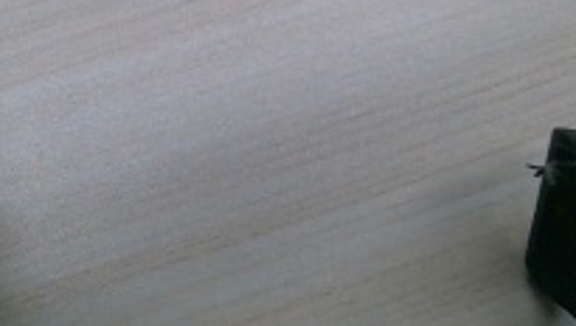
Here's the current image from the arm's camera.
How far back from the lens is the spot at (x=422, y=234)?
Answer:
109 millimetres.
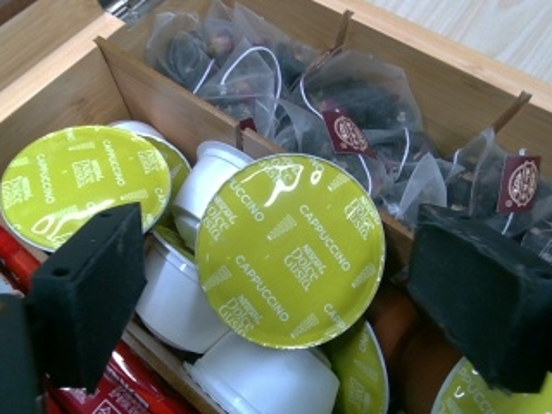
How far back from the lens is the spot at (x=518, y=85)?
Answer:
137 millimetres.
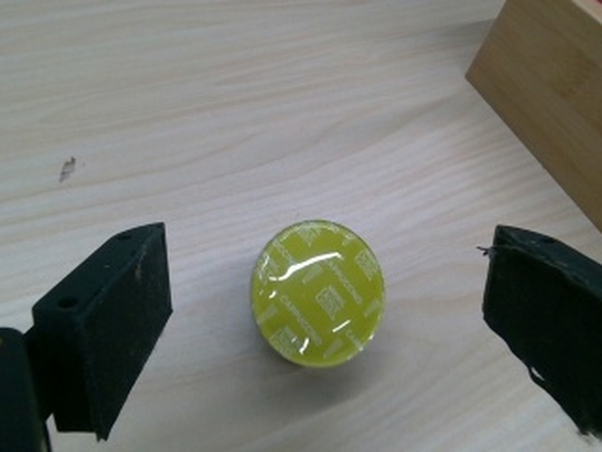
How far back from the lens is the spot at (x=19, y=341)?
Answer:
62 millimetres.
